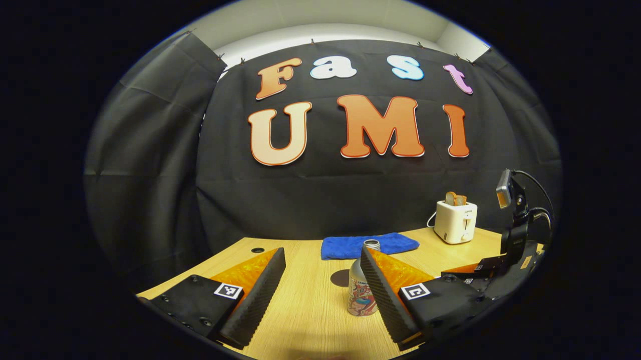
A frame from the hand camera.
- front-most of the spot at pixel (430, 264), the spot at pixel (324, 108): the spot at pixel (430, 264)
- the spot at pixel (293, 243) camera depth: 65 cm
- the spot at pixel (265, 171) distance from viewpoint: 68 cm
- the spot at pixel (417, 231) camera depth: 65 cm
